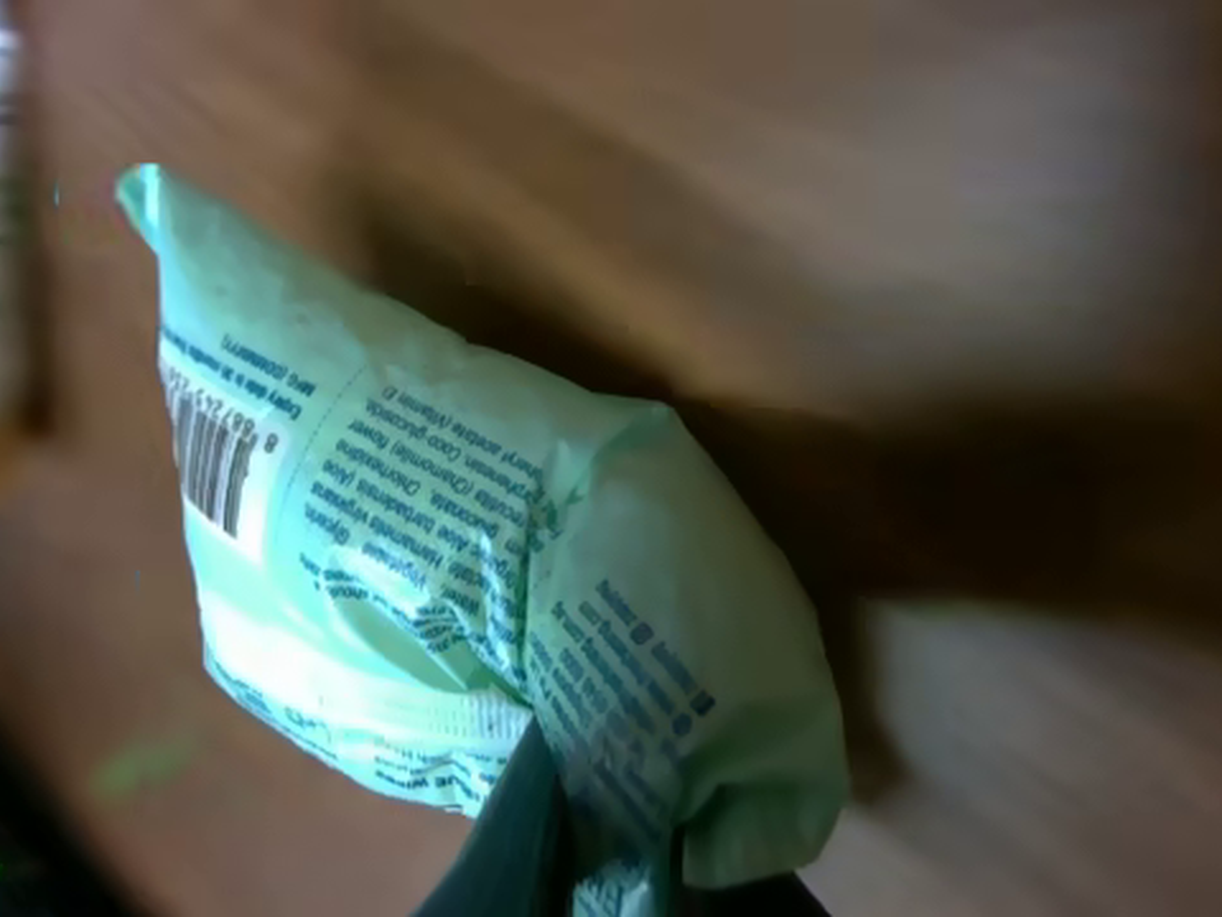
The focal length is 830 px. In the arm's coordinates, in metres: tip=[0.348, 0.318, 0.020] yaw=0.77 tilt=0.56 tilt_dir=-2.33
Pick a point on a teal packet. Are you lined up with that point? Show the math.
Teal packet: at (484, 556)
Where the gripper would land: (719, 641)
Offset right in the image ≈ -0.014 m
Offset up in the image ≈ 0.025 m
Image right, in the arm's axes = (cos(yaw), sin(yaw)) = (cos(0.77), sin(0.77)) = (0.718, 0.696)
Image up, in the arm's axes = (-sin(yaw), cos(yaw)) = (-0.696, 0.718)
Move = offset right × image right + offset up × image up = -0.014 × (0.718, 0.696) + 0.025 × (-0.696, 0.718) = (-0.027, 0.008) m
Target = tip + move = (0.348, 0.318) + (-0.027, 0.008) = (0.321, 0.326) m
Length of the move = √((-0.027)² + 0.008²) = 0.028 m
Lined up (within 0.02 m)? 0.028 ≥ 0.02, so no
